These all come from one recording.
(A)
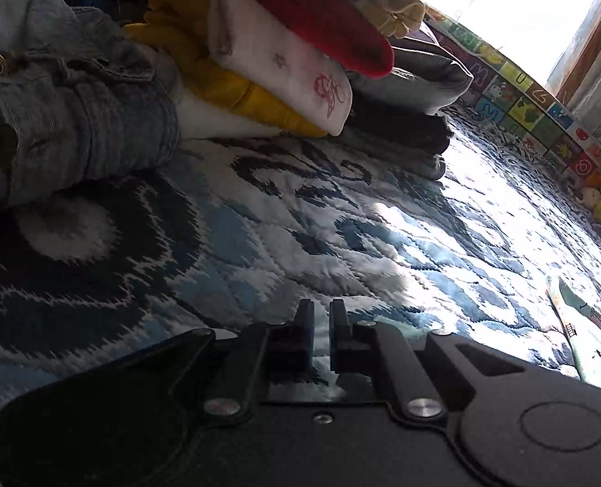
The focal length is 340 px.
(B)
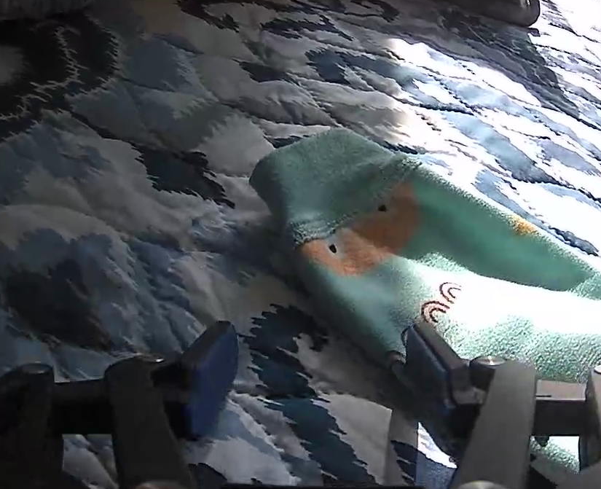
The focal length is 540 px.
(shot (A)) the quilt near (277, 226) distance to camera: 22 centimeters
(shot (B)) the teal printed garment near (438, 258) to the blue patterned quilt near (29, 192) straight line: 15 centimeters
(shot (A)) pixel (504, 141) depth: 150 centimeters
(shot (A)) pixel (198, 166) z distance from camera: 22 centimeters
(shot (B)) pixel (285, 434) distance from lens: 15 centimeters
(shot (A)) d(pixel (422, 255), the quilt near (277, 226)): 13 centimeters
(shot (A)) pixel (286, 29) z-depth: 20 centimeters
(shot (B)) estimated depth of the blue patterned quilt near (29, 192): 18 centimeters
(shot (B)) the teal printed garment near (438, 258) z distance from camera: 20 centimeters
